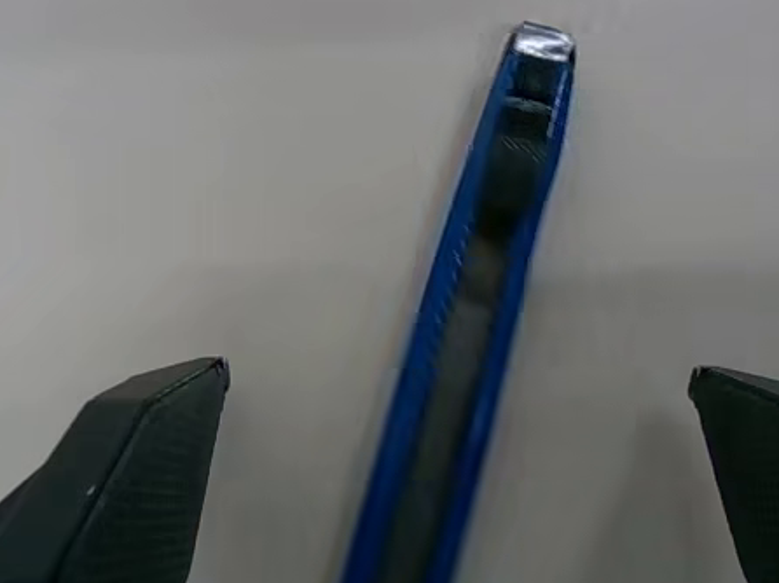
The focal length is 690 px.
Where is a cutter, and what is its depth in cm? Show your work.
Position in the image: (456, 376)
Edge pixels: (399, 371), (498, 397)
Apparent size = √((498 - 399)² + (397 - 371)²) = 102 px
Physical size ≈ 1.5 cm
Depth = focal length × physical size / apparent size = 690 × 1.5 / 102 = 10.1 cm
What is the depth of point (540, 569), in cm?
9.8
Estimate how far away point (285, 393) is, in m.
0.109
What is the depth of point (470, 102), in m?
0.129
